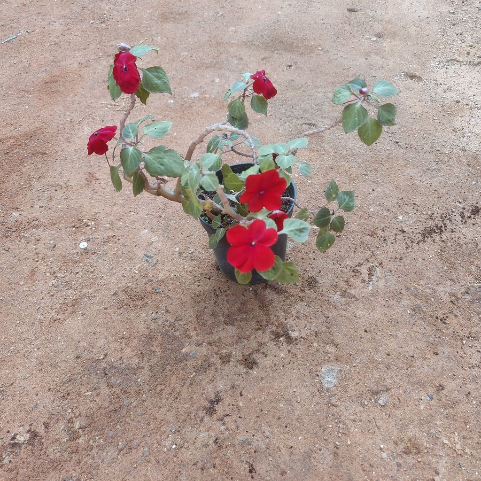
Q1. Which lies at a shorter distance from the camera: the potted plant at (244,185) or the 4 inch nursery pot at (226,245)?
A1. potted plant

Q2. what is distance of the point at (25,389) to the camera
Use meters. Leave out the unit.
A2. 0.736

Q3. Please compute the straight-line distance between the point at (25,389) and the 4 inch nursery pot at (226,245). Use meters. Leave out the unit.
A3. 0.297

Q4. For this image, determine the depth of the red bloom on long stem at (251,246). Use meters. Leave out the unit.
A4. 0.548

